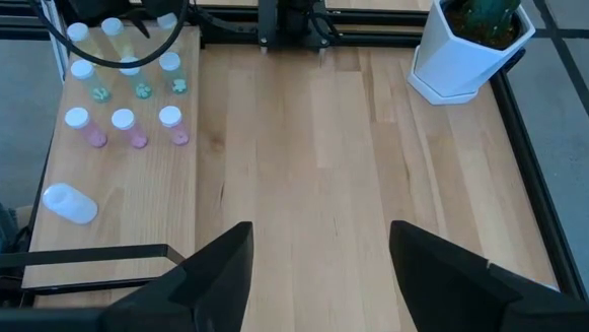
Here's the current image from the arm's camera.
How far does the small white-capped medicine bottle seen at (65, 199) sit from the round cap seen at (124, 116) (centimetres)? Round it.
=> around 12 cm
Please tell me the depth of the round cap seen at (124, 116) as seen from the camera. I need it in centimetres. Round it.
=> around 40 cm
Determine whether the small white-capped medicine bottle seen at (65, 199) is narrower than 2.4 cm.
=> no
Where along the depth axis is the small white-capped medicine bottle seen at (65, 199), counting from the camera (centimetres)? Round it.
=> around 36 cm
